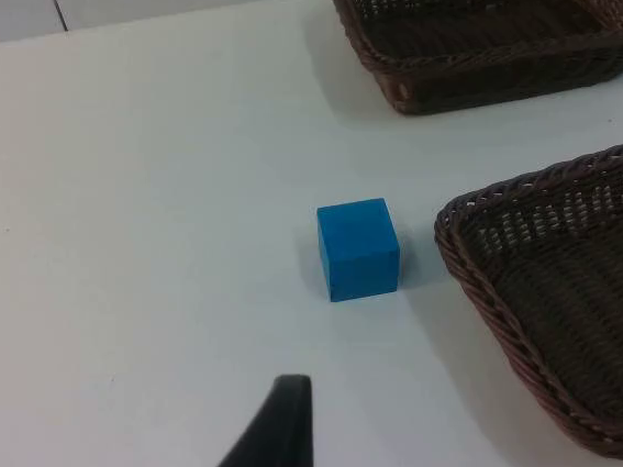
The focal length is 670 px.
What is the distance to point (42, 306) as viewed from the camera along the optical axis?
1.606 feet

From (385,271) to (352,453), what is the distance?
0.122m

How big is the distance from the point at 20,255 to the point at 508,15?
50.5 centimetres

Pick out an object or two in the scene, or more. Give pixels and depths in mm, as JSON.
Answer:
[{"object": "blue cube", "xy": [356, 248], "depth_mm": 447}]

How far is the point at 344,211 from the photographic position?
470 millimetres

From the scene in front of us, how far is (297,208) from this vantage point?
21.27 inches

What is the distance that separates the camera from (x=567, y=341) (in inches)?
17.12

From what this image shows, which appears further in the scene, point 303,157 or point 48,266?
point 303,157

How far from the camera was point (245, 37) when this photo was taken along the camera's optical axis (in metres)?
0.702

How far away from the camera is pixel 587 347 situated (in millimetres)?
431

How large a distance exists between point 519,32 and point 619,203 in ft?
0.812

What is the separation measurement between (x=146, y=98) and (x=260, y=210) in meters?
0.187

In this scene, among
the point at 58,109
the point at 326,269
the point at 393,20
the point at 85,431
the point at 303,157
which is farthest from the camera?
the point at 393,20

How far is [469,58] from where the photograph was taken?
540 mm

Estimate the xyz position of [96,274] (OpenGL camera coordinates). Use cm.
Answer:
(-15.9, -3.0, -50.6)

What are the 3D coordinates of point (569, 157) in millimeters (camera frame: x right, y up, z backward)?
(216, 63, -561)

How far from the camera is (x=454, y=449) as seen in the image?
0.403 metres

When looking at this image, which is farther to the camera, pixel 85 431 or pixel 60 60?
pixel 60 60
